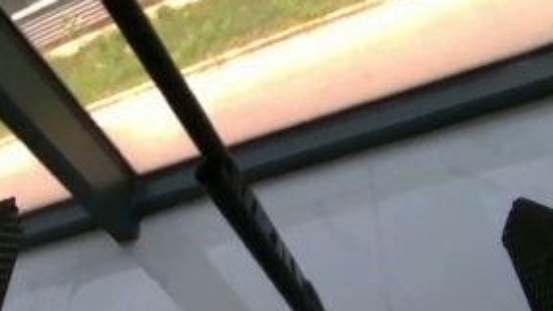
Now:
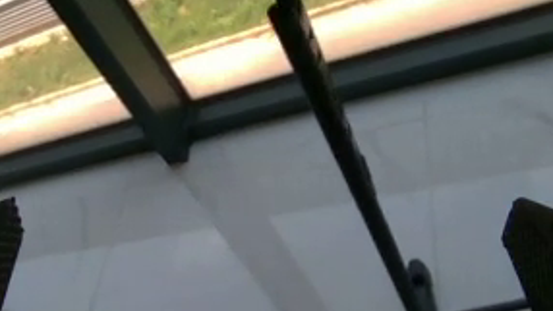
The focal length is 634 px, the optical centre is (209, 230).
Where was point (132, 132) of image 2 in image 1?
[76, 211]
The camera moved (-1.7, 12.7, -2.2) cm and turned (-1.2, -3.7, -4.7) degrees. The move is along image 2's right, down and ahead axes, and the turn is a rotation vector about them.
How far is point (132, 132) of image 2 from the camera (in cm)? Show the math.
Same point in image 1: (76, 211)
Lens distortion: small
Without the rotation = (76, 211) rotated by (1.2, 3.7, 4.7) degrees = (121, 189)
Shift in y = 189 - 132 = 57 px
Pixels from centre = 189 - 230 = -41 px
Depth = (focal length * move down - pixels from centre * move ahead) / shift = (634 * 12.7 - (-41) * (-2.2)) / 57 = (8051.8 - 90.2) / 57 = 7961.6 / 57 = 139.7 cm
